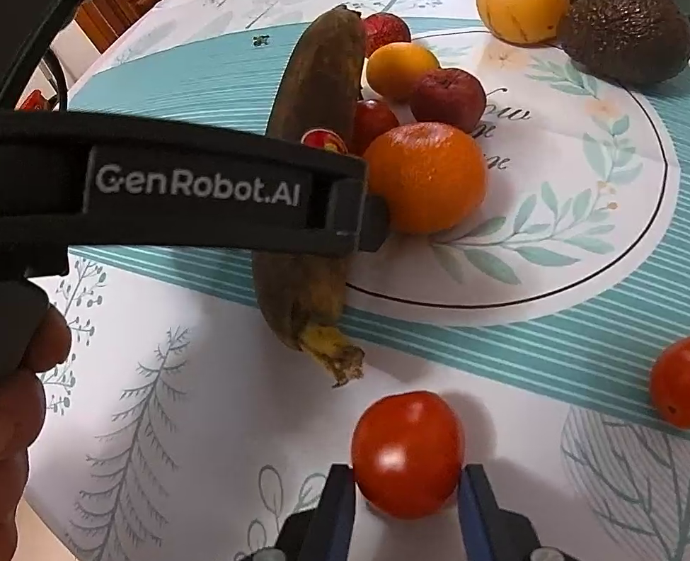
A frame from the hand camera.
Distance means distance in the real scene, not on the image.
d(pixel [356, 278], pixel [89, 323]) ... 155 millimeters
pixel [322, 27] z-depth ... 158 millimeters
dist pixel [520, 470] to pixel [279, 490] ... 82 millimeters
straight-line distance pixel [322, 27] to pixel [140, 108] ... 234 millimeters
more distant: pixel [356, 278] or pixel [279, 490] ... pixel [356, 278]
